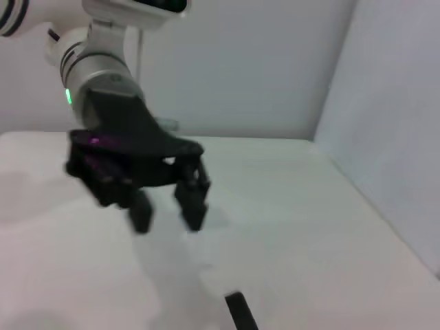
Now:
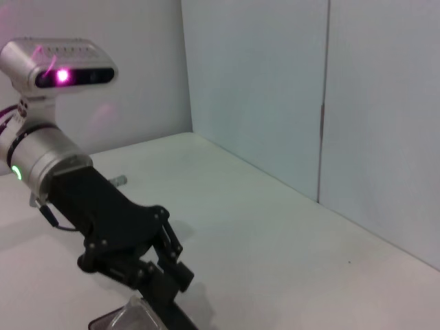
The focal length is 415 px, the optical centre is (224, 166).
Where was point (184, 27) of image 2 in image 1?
[348, 33]
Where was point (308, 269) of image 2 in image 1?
out of view
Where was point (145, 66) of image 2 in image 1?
[292, 62]
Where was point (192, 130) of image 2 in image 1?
[312, 139]
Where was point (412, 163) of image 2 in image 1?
out of view
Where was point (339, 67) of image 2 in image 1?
out of view
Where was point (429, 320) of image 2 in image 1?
out of view
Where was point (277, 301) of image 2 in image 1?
out of view
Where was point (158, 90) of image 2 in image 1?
[295, 89]
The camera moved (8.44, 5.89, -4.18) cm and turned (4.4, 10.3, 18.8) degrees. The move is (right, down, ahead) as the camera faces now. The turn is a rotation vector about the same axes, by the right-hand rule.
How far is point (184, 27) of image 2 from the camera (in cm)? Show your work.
In image 1: (348, 33)
Lens distortion: small
Corrected for the turn = (348, 33) rotated by (-4.4, -10.3, -18.8) degrees = (228, 51)
Disparity in x = 228 - 184 = 44 px
Pixels from centre = 228 - 224 = 4 px
Depth = (focal length * move right - pixels from centre * move ahead) / disparity = (415 * 8.44 - 4 * (-4.18)) / 44 = (3502.6 - (-16.72)) / 44 = 3519.32 / 44 = 80.0 cm
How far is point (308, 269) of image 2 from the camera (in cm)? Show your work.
In image 1: out of view, so can't triangulate
Estimated depth: about 50.5 cm
